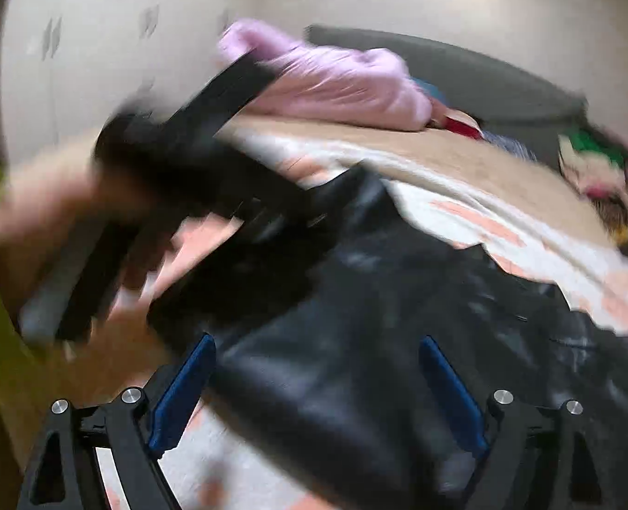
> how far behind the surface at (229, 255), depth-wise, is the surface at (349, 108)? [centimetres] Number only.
67.0
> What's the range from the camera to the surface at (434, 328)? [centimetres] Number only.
18.6
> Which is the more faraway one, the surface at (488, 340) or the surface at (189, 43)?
surface at (189, 43)
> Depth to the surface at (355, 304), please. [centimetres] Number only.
19.8
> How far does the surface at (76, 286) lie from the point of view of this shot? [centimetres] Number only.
11.5
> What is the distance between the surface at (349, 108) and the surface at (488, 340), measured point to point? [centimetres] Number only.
92.3
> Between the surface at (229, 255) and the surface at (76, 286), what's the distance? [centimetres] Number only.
12.9
